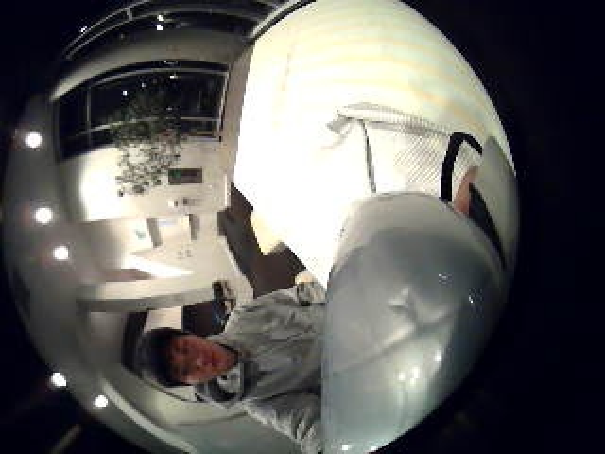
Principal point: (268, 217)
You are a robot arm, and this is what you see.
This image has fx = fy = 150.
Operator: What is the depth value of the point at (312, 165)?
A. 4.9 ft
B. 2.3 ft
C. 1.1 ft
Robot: C
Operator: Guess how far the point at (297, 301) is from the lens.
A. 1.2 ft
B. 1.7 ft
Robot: B
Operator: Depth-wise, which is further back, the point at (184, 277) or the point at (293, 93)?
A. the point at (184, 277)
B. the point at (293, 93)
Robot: A
